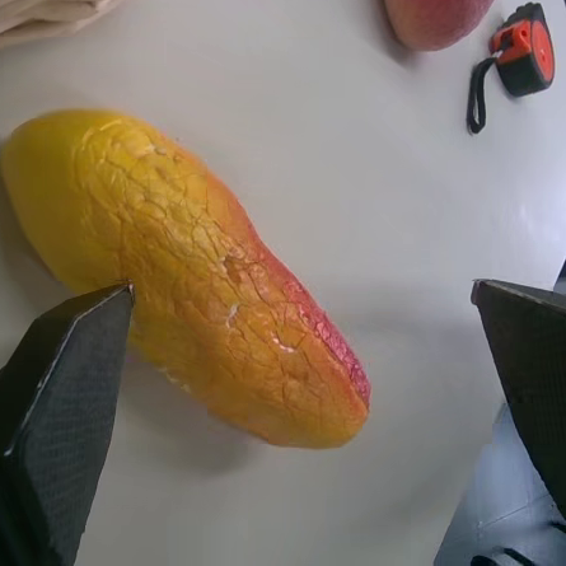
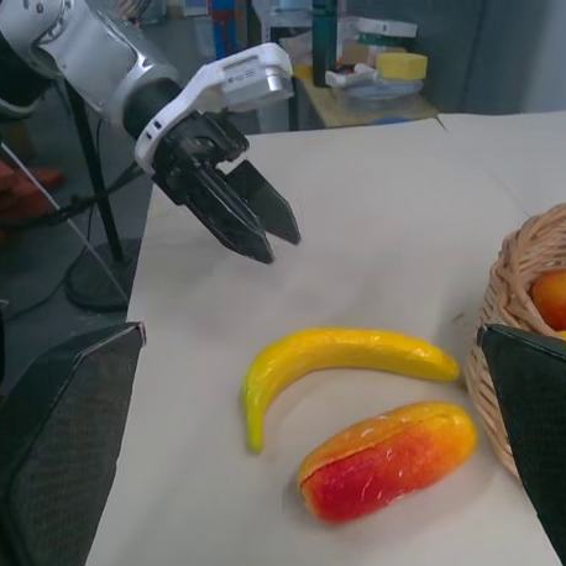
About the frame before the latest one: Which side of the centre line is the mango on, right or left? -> Left
